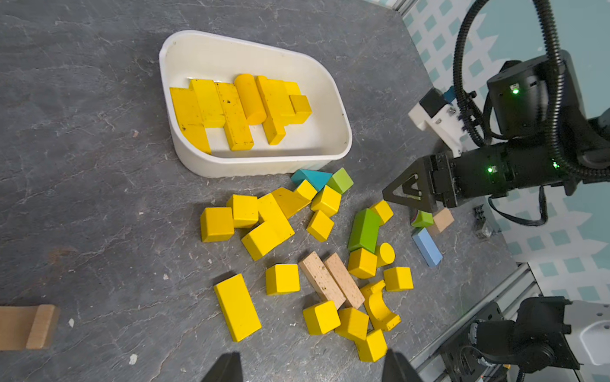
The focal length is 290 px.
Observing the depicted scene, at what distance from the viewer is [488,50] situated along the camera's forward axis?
27.76 inches

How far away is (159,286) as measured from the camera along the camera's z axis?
0.951 ft

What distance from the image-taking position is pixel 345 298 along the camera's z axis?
0.38m

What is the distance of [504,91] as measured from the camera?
0.27 meters

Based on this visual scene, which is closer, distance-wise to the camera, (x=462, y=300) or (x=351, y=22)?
(x=462, y=300)

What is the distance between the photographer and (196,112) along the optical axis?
366mm

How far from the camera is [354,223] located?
1.454 ft

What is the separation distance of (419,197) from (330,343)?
0.21 metres

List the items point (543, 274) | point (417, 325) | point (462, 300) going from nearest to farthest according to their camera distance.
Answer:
point (417, 325)
point (462, 300)
point (543, 274)

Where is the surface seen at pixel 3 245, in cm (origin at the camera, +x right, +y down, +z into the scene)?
(-25.5, 4.4, 24.5)

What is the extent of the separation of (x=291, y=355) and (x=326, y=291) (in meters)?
0.08

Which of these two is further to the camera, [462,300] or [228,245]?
[462,300]

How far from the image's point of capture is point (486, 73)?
71.3cm

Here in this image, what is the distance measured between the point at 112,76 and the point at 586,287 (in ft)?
3.04

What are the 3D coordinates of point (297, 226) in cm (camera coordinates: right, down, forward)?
(-0.9, 4.7, 39.9)

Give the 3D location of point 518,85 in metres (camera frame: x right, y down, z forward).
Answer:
(0.194, -0.089, 0.265)

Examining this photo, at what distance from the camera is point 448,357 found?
43.8cm

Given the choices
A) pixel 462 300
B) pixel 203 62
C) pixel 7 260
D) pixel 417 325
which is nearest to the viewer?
pixel 7 260

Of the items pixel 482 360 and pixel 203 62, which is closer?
pixel 203 62

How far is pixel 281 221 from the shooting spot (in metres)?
0.37

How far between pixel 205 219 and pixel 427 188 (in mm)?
261

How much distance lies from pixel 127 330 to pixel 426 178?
0.35 meters

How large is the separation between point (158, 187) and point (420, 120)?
332mm
